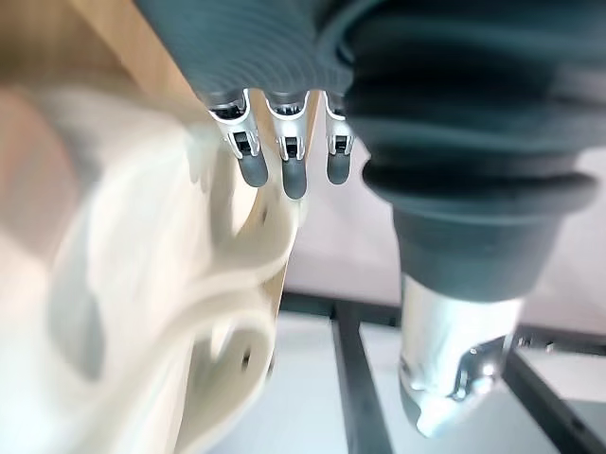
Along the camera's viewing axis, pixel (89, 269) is 7 centimeters out.
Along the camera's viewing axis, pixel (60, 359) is 6 centimeters out.
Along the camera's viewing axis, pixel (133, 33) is 13 centimeters out.
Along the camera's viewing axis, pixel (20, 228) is 6 centimeters out.
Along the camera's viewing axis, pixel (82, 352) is 7 centimeters out.
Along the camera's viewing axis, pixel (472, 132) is 4 centimeters out.
